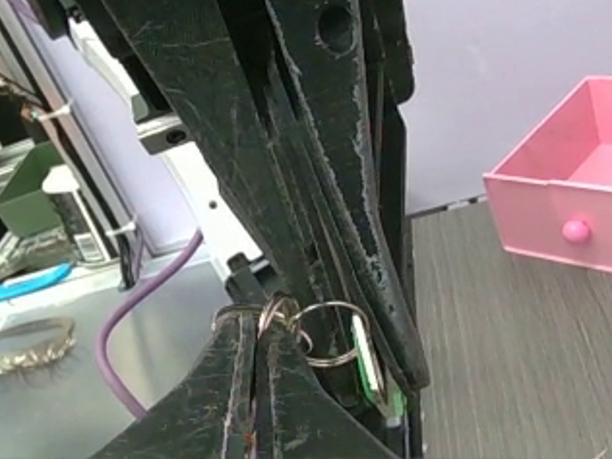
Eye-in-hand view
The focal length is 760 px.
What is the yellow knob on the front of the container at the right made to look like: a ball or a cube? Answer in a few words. A ball, but it's pink, not yellow.
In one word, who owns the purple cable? Unknown
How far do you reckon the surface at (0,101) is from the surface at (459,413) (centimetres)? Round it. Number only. 112
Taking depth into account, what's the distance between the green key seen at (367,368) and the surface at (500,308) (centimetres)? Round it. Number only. 45
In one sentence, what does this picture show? Worn black gripper fingers are close to some metal rings with a small green-edged item, with a pink open-topped container on a grey wood-grain surface to the right.
